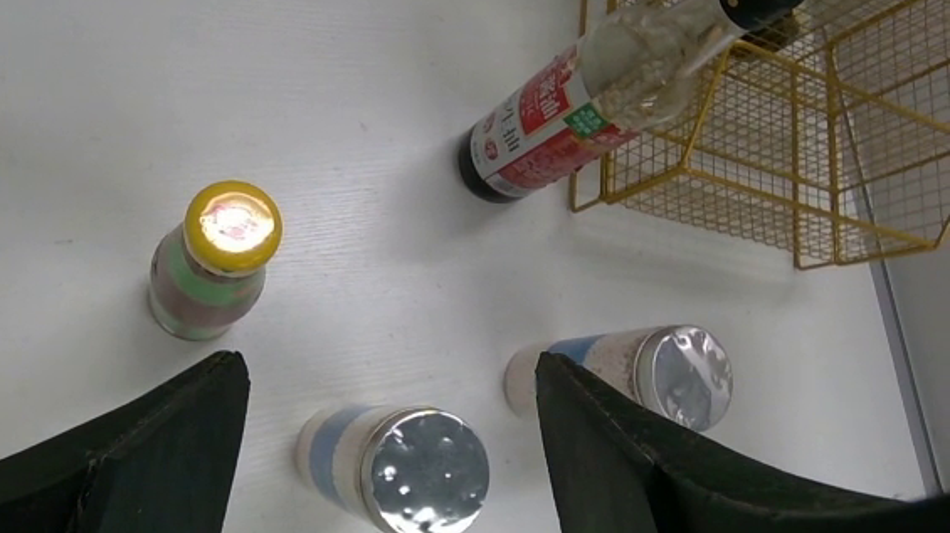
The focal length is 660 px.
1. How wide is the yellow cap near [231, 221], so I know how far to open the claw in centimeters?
3.2 cm
